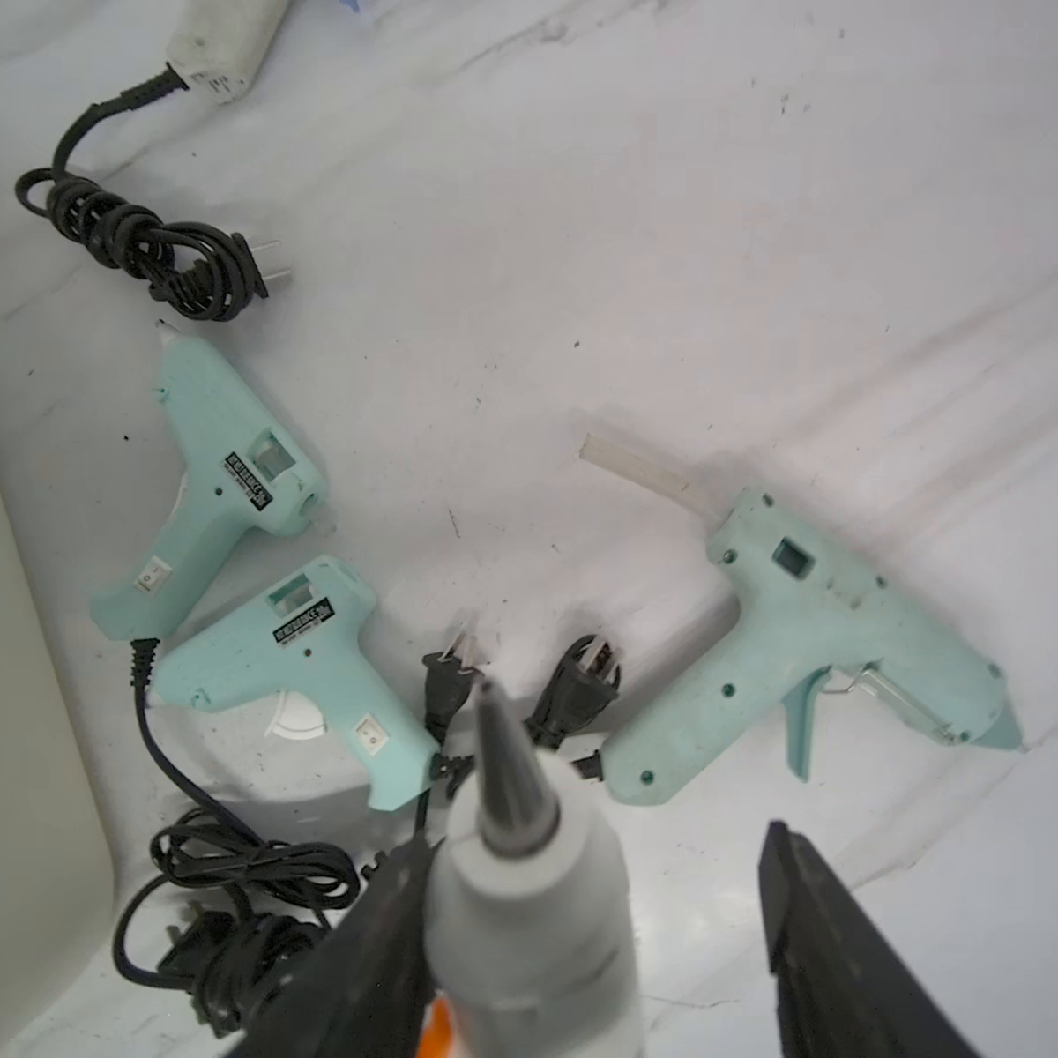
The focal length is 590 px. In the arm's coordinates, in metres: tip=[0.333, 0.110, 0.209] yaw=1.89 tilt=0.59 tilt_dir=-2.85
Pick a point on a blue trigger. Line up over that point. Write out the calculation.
Blue trigger: pixel (801, 699)
Going straight down, the gripper lands at: (610, 866)
Gap right in the image ≈ 0.092 m
Gap up in the image ≈ 0.000 m
Image right, in the arm's axes = (cos(yaw), sin(yaw)) = (cos(1.89), sin(1.89)) = (-0.314, 0.949)
Image up, in the arm's axes = (-sin(yaw), cos(yaw)) = (-0.949, -0.314)
Move = gap right * image right + gap up * image up = 0.092 * (-0.314, 0.949) + 0.000 * (-0.949, -0.314) = (-0.029, 0.087) m
New position = tip + move = (0.333, 0.110) + (-0.029, 0.087) = (0.304, 0.197) m
Distance to move = sqrt((-0.029)^2 + 0.087^2) = 0.092 m
Already lined up (within 0.02 m)? 0.092 >= 0.02, so no
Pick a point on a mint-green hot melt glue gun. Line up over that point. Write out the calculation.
Mint-green hot melt glue gun: pixel (255, 482)
Going straight down, the gripper lands at: (610, 866)
Gap right in the image ≈ -0.161 m
Gap up in the image ≈ 0.091 m
Image right, in the arm's axes = (cos(yaw), sin(yaw)) = (cos(1.89), sin(1.89)) = (-0.314, 0.949)
Image up, in the arm's axes = (-sin(yaw), cos(yaw)) = (-0.949, -0.314)
Move = gap right * image right + gap up * image up = -0.161 * (-0.314, 0.949) + 0.091 * (-0.949, -0.314) = (-0.036, -0.181) m
New position = tip + move = (0.333, 0.110) + (-0.036, -0.181) = (0.297, -0.071) m
Distance to move = sqrt((-0.036)^2 + (-0.181)^2) = 0.185 m
Already lined up (within 0.02 m)? 0.185 >= 0.02, so no
